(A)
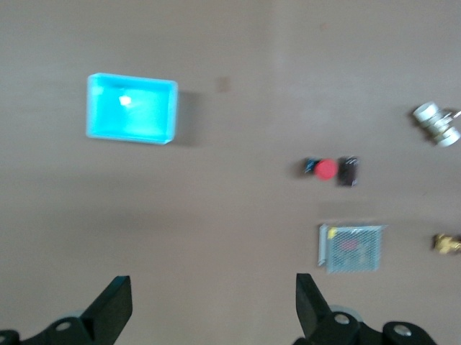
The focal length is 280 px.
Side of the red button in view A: right.
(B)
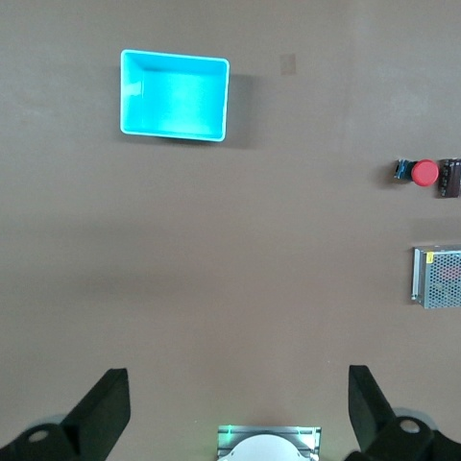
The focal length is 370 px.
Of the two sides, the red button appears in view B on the right.
